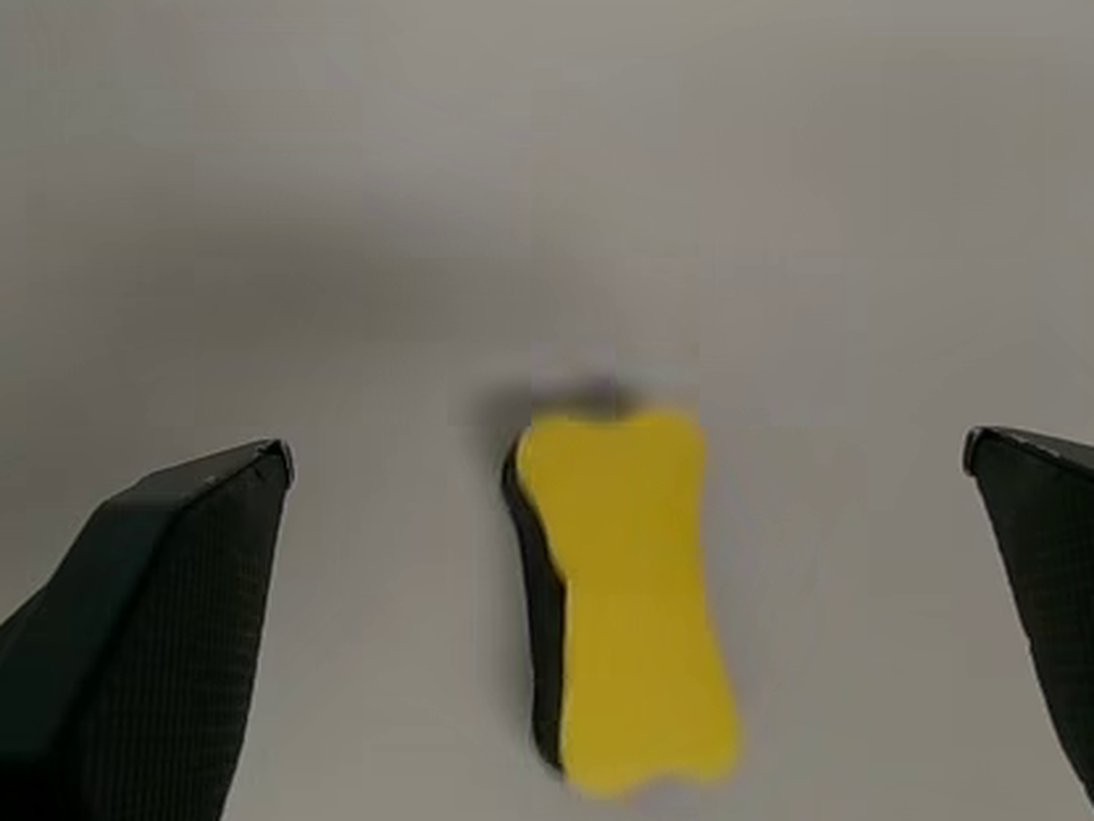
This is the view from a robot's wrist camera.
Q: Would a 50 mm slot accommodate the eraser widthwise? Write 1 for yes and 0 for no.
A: 1
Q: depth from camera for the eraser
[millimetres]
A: Around 188 mm.
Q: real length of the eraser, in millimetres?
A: Best guess, 66 mm.
